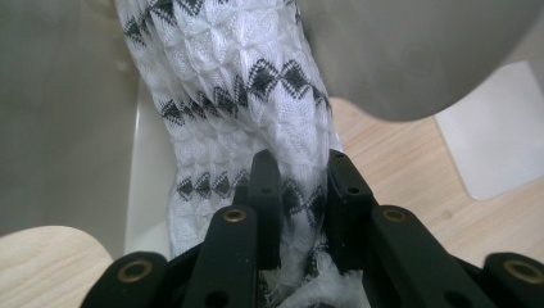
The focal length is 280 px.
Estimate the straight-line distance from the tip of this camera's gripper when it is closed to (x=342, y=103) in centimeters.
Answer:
8.3

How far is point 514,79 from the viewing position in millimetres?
198

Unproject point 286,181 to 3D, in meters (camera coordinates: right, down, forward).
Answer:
(0.005, 0.009, 0.088)

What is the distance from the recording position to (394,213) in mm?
75

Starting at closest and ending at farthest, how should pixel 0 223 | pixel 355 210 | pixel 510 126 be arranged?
1. pixel 355 210
2. pixel 0 223
3. pixel 510 126

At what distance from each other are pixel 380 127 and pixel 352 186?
112mm

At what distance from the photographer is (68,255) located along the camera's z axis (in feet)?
0.47

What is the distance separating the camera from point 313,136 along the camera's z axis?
0.09m

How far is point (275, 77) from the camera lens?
3.41 inches

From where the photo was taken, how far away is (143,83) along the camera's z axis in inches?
6.45

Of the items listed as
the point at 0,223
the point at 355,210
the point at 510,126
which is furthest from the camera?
the point at 510,126

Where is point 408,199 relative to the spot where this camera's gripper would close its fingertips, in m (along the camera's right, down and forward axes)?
(0.075, 0.021, 0.058)

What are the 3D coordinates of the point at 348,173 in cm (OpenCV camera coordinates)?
(2.4, 0.6, 8.7)

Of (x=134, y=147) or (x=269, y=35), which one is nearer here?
(x=269, y=35)

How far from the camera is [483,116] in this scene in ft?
0.62

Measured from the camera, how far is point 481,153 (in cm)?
18.3

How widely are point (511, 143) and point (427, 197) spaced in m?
0.07

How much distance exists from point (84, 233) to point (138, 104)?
76 millimetres

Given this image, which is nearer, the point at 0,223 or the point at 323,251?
the point at 323,251

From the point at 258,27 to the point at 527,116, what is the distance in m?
0.21

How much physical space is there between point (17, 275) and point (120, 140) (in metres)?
0.08

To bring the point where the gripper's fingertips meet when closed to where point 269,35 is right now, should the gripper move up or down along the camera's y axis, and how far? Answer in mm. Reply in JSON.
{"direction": "up", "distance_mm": 45}

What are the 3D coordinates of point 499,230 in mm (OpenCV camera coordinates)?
(144, 48, 175)

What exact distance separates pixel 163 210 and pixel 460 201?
0.595 feet

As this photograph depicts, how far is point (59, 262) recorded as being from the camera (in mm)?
143

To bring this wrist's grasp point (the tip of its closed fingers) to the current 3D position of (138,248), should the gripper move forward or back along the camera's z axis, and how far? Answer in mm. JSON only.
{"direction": "forward", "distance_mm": 35}
